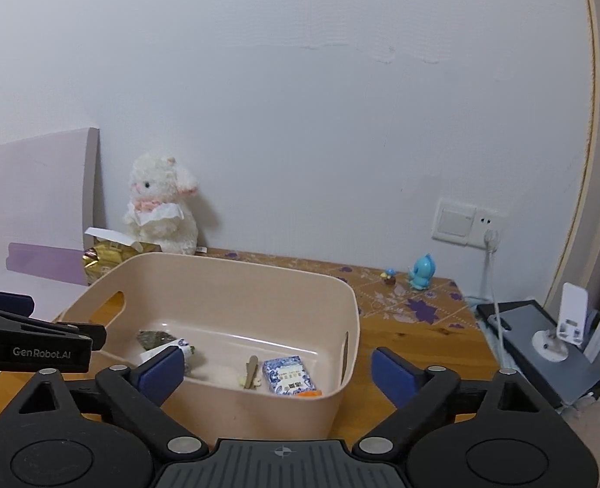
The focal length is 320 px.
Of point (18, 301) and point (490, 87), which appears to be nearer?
point (18, 301)

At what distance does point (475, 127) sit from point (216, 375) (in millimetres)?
661

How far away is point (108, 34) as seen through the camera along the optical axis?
55.6cm

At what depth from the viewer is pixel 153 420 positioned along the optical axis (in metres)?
0.060

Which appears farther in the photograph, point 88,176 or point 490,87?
point 88,176

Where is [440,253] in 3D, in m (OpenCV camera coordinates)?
(0.318, 0.016, 0.691)

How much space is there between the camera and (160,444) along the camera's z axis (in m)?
0.052

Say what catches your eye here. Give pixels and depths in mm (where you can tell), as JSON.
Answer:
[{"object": "white box", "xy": [159, 350]}, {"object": "bin", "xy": [241, 268], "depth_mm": 411}, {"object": "clip", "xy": [250, 368], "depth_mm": 389}]

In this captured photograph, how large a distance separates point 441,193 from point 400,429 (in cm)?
66.3

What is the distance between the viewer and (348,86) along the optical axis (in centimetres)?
58.4

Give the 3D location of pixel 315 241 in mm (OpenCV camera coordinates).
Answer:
(34, -6, 712)

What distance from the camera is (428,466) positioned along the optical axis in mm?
46

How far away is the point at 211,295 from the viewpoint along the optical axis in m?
0.427

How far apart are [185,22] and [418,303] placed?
0.753 metres

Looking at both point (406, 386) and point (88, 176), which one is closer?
point (406, 386)

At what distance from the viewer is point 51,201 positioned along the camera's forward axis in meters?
0.641

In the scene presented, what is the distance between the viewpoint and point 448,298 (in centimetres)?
61.4

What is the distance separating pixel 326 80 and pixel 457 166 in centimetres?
31.9
